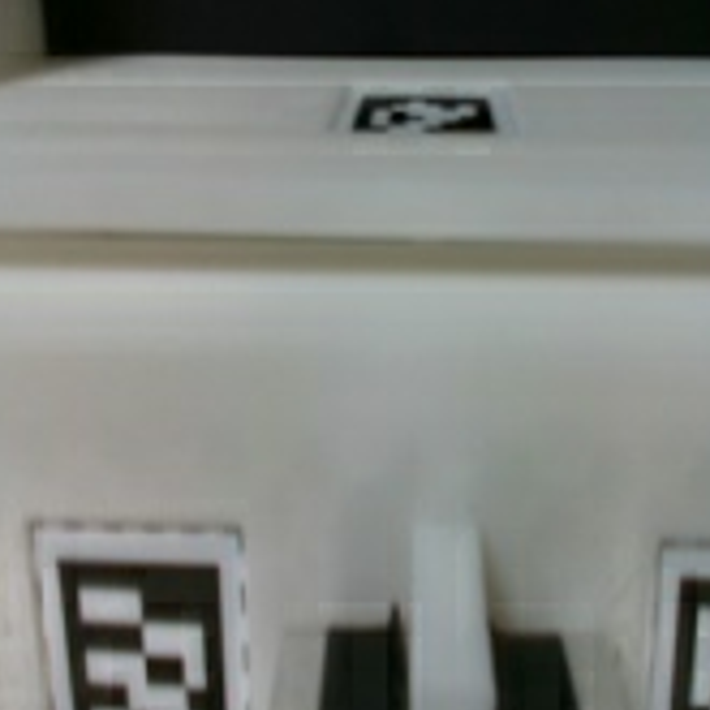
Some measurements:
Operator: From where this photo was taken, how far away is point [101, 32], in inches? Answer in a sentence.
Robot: Point [101, 32] appears at a camera distance of 5.2 inches.
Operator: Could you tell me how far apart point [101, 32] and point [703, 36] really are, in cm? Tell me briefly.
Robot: Straight-line distance, point [101, 32] to point [703, 36]: 11.2 centimetres.
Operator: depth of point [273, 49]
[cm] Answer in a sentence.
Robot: The range from the camera to point [273, 49] is 12.9 centimetres.
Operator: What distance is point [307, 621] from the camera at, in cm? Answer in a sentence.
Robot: Relative to the camera, point [307, 621] sits at a depth of 7.6 centimetres.
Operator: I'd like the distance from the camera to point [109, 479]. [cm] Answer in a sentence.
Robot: The depth of point [109, 479] is 7.4 centimetres.
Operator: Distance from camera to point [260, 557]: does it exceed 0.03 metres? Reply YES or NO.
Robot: YES
